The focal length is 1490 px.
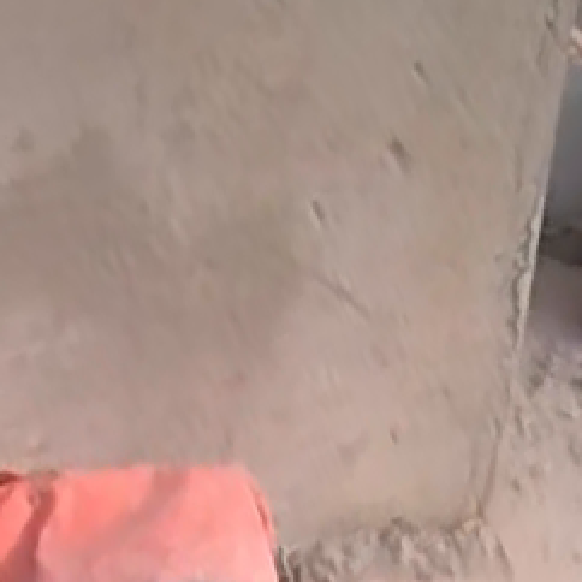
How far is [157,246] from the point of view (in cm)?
96.6

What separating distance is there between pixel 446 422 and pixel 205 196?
0.805ft

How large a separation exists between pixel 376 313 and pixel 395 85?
0.16 metres

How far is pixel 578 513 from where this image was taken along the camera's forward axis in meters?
1.13

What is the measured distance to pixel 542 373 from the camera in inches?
50.87

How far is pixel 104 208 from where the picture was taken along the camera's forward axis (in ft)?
3.13

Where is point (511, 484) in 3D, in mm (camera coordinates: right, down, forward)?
(169, 149, 1134)

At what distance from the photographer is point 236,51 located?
903 millimetres

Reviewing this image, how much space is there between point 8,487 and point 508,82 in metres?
0.42

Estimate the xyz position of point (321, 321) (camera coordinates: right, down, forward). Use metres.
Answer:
(0.020, 0.020, 1.004)

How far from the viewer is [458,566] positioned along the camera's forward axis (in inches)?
42.46

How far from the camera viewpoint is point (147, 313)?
0.99 m

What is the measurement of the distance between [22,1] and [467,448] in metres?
0.44

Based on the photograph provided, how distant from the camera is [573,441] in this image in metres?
1.21

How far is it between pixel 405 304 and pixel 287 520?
19.2 cm

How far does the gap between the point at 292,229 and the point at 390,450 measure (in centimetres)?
18.8

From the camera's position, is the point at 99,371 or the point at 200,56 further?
the point at 99,371

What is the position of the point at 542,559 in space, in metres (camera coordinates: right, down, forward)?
(0.186, 0.198, 1.083)

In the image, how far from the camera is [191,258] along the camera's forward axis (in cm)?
97.7
